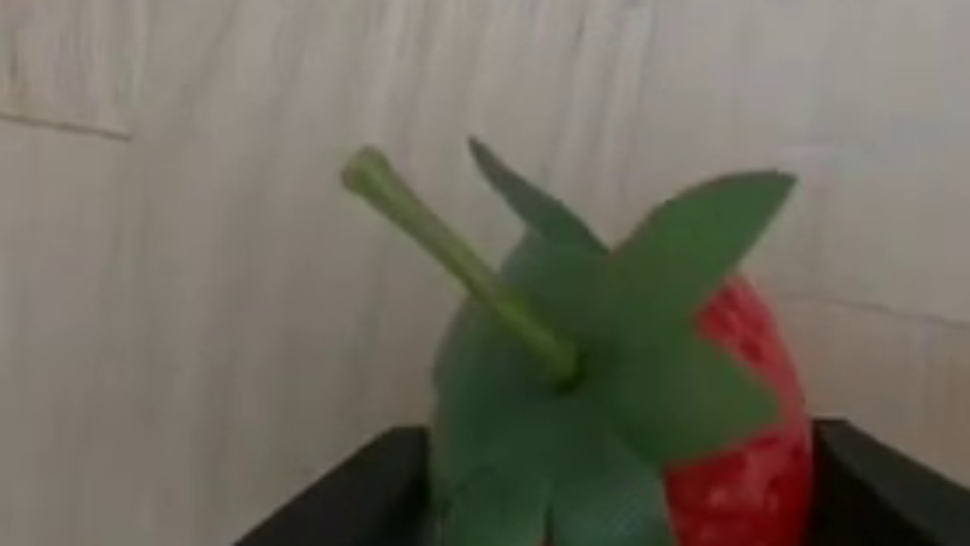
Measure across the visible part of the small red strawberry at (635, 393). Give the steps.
True span ≈ 2.9 cm
Edges: (438, 408), (795, 382)
Span in the image = √((795 - 438)² + (408 - 382)²) = 358 px
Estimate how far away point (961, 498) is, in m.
0.09
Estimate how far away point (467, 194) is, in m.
0.11
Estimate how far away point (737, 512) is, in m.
0.09
